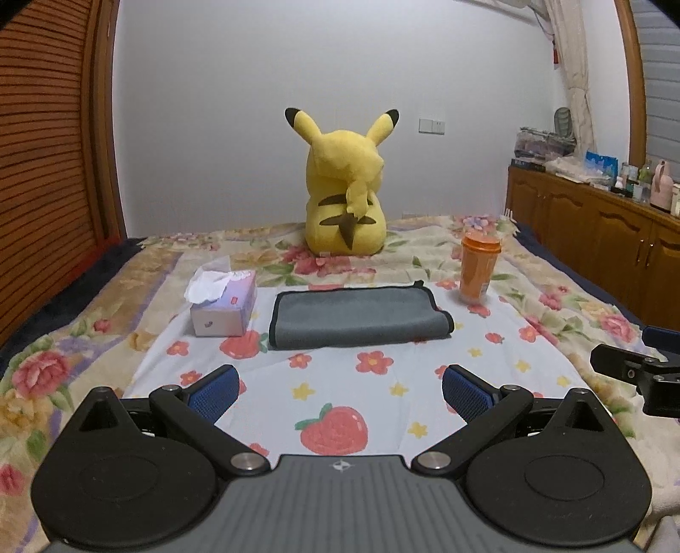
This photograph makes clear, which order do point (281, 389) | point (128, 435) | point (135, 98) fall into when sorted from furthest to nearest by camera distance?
1. point (135, 98)
2. point (281, 389)
3. point (128, 435)

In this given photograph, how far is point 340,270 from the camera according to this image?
2.632 ft

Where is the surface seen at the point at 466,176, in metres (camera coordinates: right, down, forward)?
(0.794, -0.767, 1.847)

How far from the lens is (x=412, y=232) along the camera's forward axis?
1067 millimetres

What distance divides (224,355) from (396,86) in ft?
5.858

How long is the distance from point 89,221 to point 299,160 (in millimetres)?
1236

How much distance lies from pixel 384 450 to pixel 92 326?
23.29 inches

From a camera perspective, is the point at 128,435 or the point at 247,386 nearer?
the point at 128,435

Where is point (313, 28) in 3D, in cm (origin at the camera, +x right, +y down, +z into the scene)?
(-17.5, -153.1, 132.9)

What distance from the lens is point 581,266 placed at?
130.5cm

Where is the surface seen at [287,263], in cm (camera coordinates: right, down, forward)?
(-14.7, -8.4, 82.3)

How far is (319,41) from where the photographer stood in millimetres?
1376

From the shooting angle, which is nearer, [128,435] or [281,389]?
[128,435]

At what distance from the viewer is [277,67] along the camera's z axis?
142.2 cm

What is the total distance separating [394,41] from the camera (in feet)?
4.633

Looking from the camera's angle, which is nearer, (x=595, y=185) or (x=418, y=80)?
(x=595, y=185)

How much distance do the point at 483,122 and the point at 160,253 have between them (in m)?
1.945

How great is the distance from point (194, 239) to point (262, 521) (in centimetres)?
110.3

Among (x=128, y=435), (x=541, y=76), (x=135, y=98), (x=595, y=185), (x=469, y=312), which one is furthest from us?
(x=541, y=76)

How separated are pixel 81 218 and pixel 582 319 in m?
1.360

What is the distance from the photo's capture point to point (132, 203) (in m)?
1.635

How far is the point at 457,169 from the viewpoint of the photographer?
1.821m

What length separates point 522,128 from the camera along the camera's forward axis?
5.377ft
